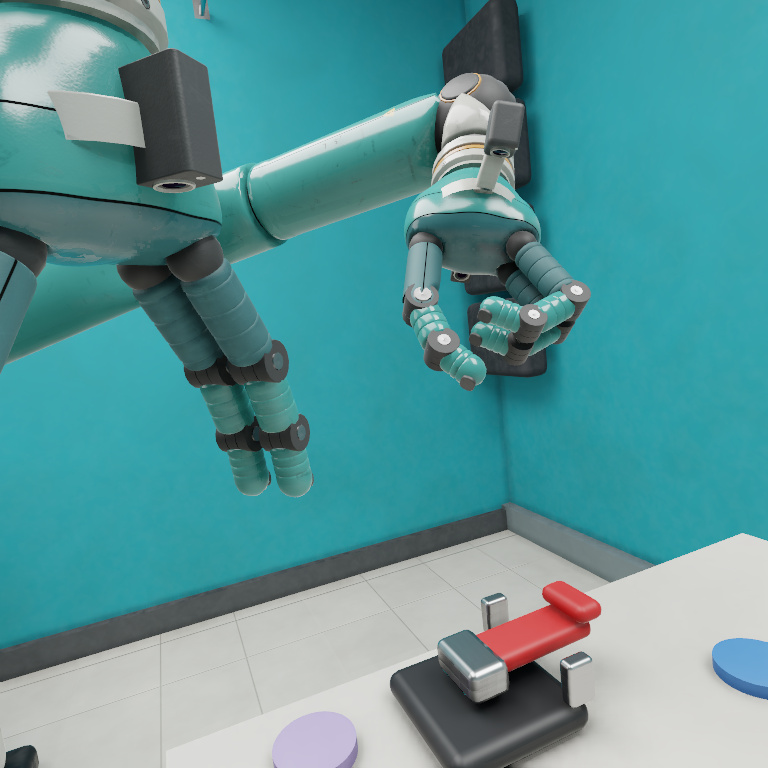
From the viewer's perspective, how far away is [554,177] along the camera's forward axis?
228.8cm

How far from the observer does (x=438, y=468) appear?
9.119ft

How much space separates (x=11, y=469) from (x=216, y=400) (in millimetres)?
2302

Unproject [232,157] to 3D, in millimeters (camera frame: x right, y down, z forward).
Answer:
(-647, -968, 2301)

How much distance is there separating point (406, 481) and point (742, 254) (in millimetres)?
1704

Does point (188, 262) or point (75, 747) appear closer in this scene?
point (188, 262)

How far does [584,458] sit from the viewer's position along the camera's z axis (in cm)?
237.6

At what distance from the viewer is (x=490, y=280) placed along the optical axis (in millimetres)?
2484

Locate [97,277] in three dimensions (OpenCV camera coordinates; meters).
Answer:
(-0.254, -0.094, 0.477)

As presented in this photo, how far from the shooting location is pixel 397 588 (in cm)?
241.9

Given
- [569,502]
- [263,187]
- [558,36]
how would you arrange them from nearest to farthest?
1. [263,187]
2. [558,36]
3. [569,502]

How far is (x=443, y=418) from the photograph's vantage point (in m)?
2.77

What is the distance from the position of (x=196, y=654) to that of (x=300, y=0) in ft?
9.11

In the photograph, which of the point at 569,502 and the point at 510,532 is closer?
the point at 569,502

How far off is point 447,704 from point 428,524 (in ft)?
8.30

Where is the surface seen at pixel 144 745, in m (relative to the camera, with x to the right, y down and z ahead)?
(-0.728, 1.099, 1.637)

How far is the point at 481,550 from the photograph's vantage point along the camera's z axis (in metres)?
2.71

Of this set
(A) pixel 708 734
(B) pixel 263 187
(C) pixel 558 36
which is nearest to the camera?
(A) pixel 708 734

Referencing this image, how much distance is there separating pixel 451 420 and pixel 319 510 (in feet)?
2.66

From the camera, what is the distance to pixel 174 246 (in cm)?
17.3

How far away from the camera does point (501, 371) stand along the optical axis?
2518mm

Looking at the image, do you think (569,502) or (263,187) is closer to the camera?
(263,187)

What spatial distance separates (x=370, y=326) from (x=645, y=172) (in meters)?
1.29
